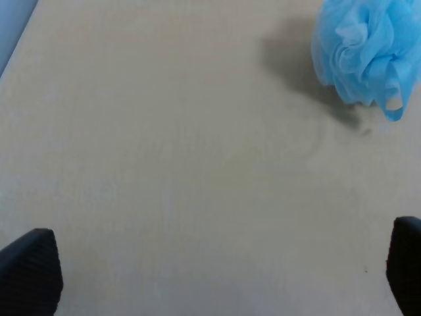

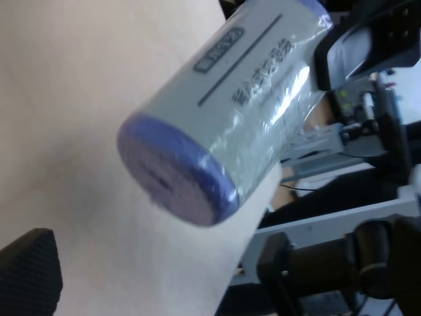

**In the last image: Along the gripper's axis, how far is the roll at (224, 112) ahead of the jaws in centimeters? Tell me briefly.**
Estimated 6.7 centimetres.

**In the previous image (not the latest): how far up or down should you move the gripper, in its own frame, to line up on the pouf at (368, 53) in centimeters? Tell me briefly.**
Target offset 1.0 centimetres up.

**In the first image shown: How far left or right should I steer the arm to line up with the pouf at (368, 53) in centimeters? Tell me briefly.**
It comes to 15.2 centimetres to the right.

